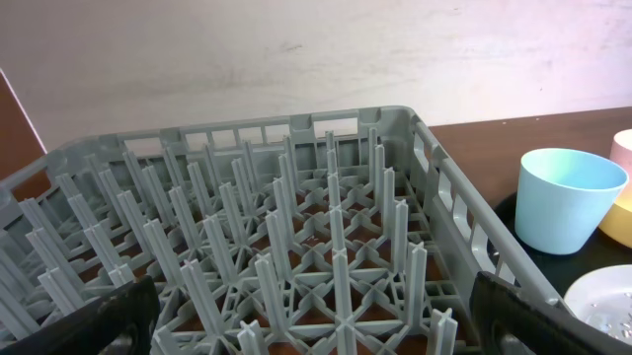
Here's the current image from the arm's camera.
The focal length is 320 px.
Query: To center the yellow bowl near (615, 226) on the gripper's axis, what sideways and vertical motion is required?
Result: 28.6 cm to the right, 10.2 cm down
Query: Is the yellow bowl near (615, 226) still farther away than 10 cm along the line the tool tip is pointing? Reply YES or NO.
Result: YES
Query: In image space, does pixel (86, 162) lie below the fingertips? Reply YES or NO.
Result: NO
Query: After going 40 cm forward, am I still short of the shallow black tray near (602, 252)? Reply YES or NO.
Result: NO
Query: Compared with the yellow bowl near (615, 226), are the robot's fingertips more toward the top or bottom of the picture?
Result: bottom
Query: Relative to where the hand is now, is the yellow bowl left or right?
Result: right
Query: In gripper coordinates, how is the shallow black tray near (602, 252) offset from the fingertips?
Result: 27.7 cm to the right, 12.8 cm down, 17.4 cm forward
